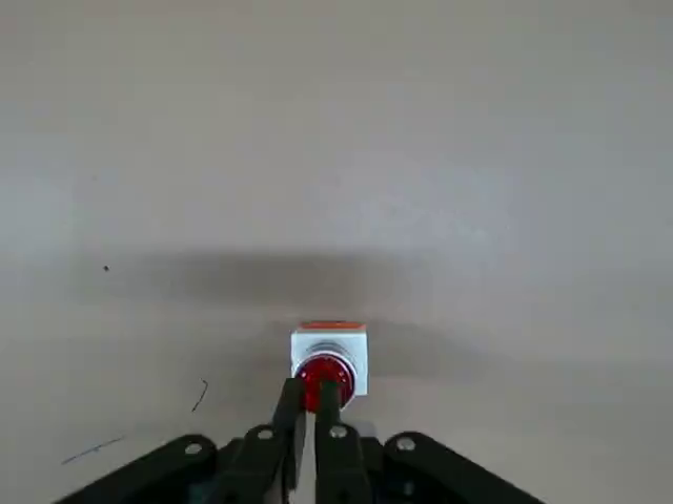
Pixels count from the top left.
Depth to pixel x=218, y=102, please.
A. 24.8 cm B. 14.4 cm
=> A. 24.8 cm
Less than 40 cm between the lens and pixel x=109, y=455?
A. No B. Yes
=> B. Yes
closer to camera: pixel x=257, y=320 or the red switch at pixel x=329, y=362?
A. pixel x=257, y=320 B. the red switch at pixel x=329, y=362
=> B. the red switch at pixel x=329, y=362
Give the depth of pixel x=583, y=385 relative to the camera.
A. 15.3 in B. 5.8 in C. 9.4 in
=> C. 9.4 in
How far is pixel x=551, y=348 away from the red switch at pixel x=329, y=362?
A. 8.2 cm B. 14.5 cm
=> B. 14.5 cm
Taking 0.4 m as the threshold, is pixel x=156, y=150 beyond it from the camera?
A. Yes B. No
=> B. No
